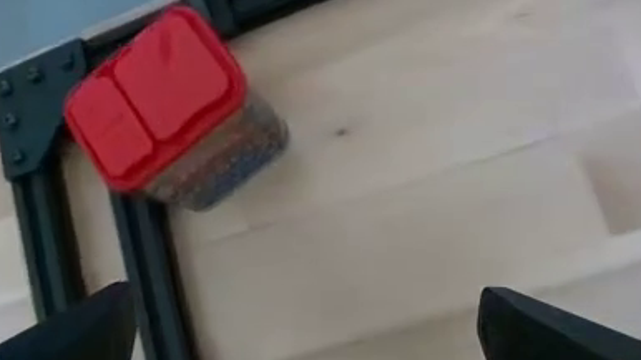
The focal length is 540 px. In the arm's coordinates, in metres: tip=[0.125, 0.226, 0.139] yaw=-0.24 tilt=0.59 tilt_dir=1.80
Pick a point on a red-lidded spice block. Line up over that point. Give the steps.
Red-lidded spice block: pixel (171, 126)
Going straight down, the gripper lands at: (360, 310)
Error right in the image ≈ -0.056 m
Error up in the image ≈ 0.066 m
Image right, in the arm's axes = (cos(yaw), sin(yaw)) = (cos(-0.24), sin(-0.24)) = (0.971, -0.238)
Image up, in the arm's axes = (-sin(yaw), cos(yaw)) = (0.238, 0.971)
Move = error right × image right + error up × image up = -0.056 × (0.971, -0.238) + 0.066 × (0.238, 0.971) = (-0.039, 0.077) m
Goal = tip + move = (0.125, 0.226) + (-0.039, 0.077) = (0.086, 0.303) m
Distance to move = √((-0.039)² + 0.077²) = 0.086 m
Lined up before the move (within 0.02 m)? 0.086 ≥ 0.02, so no
